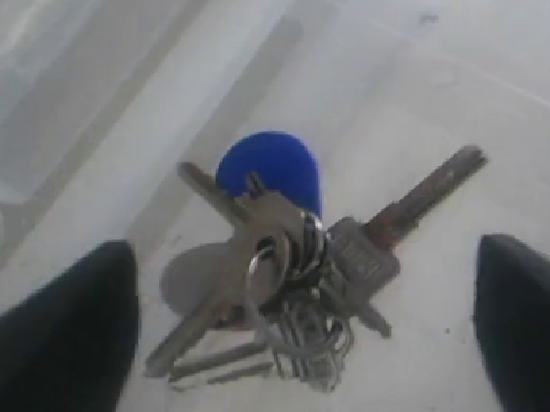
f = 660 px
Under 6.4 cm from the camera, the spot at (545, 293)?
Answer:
no
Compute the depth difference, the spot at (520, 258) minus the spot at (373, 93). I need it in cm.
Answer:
-18.8 cm
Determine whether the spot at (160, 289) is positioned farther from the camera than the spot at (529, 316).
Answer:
yes
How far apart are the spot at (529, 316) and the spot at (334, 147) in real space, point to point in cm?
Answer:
19.2 cm
